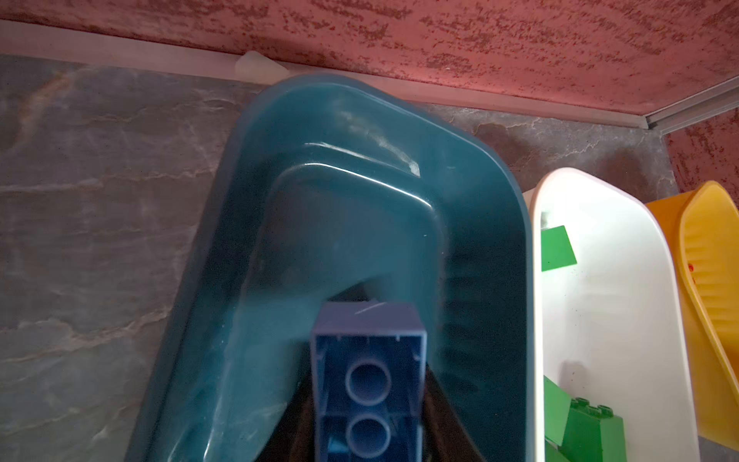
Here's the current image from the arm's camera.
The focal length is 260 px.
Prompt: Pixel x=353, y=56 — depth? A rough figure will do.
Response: Approximately 21 centimetres

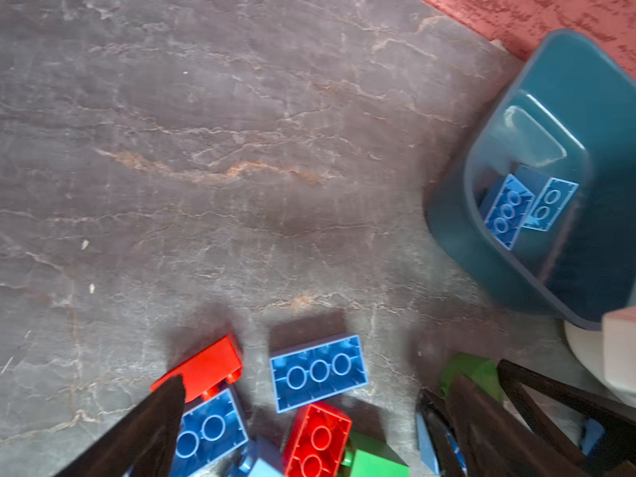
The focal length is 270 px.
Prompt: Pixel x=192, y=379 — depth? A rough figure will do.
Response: Approximately 16 centimetres

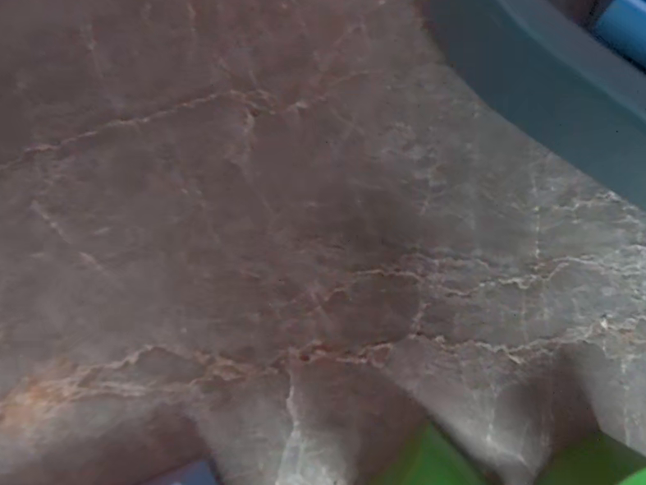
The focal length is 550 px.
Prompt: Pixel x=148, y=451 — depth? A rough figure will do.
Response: Approximately 15 centimetres

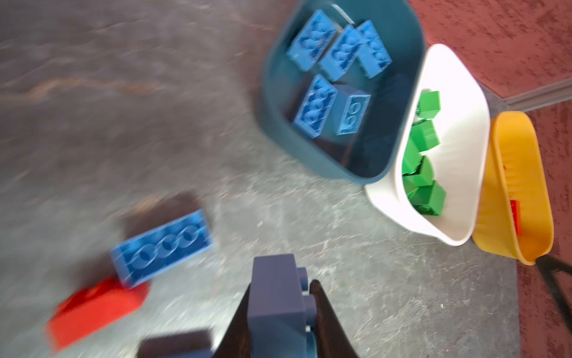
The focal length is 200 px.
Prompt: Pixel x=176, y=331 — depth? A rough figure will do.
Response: Approximately 18 centimetres

